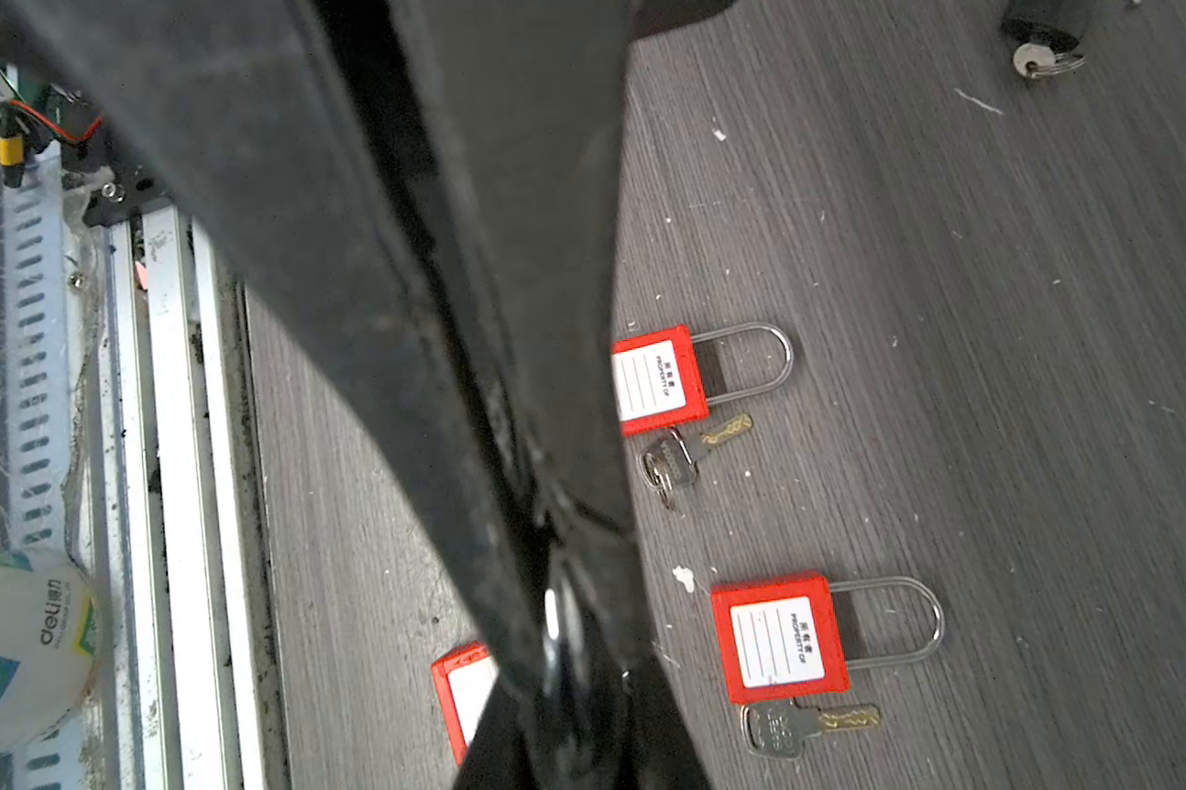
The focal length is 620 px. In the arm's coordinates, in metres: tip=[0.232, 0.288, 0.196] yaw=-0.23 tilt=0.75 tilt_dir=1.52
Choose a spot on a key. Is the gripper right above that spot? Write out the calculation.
Key: pixel (780, 723)
Going straight down, the gripper lands at: (571, 681)
Gap right in the image ≈ 0.054 m
Gap up in the image ≈ -0.053 m
Image right, in the arm's axes = (cos(yaw), sin(yaw)) = (cos(-0.23), sin(-0.23)) = (0.974, -0.228)
Image up, in the arm's axes = (-sin(yaw), cos(yaw)) = (0.228, 0.974)
Move = gap right × image right + gap up × image up = 0.054 × (0.974, -0.228) + (-0.053) × (0.228, 0.974) = (0.041, -0.064) m
New position = tip + move = (0.232, 0.288) + (0.041, -0.064) = (0.273, 0.224) m
Distance to move = √(0.041² + (-0.064)²) = 0.076 m
Lined up (within 0.02 m)? 0.076 ≥ 0.02, so no
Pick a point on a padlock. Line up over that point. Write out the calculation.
Padlock: pixel (1049, 5)
Going straight down, the gripper lands at: (571, 681)
Gap right in the image ≈ 0.192 m
Gap up in the image ≈ 0.226 m
Image right, in the arm's axes = (cos(yaw), sin(yaw)) = (cos(-0.23), sin(-0.23)) = (0.974, -0.228)
Image up, in the arm's axes = (-sin(yaw), cos(yaw)) = (0.228, 0.974)
Move = gap right × image right + gap up × image up = 0.192 × (0.974, -0.228) + 0.226 × (0.228, 0.974) = (0.239, 0.176) m
New position = tip + move = (0.232, 0.288) + (0.239, 0.176) = (0.471, 0.464) m
Distance to move = √(0.239² + 0.176²) = 0.297 m
Lined up already (within 0.02 m)? 0.297 ≥ 0.02, so no
